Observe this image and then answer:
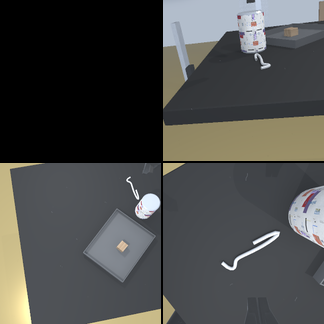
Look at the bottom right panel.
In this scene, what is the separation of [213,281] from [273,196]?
0.187 meters

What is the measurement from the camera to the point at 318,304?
0.841 ft

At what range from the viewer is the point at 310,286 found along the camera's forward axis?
243mm

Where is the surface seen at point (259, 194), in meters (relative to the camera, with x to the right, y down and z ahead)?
(0.024, -0.076, 0.193)

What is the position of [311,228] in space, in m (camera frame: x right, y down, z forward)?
(0.073, -0.016, 0.132)

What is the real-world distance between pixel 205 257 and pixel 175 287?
93mm

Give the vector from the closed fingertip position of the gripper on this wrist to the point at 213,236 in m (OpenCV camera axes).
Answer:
(-0.060, -0.057, 0.124)

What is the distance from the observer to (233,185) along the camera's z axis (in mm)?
188

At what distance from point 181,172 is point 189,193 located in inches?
1.14

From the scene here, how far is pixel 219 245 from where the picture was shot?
21.8 centimetres

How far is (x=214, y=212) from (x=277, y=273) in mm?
159

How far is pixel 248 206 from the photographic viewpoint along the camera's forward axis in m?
0.198

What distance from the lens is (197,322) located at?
0.895 ft

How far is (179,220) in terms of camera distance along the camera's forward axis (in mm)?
205

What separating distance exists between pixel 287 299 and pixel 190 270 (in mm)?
201

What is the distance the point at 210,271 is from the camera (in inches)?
9.22

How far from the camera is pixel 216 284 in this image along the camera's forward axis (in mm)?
243

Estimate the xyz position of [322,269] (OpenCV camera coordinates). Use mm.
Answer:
(141, 46, 223)

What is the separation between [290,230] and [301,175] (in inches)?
3.26
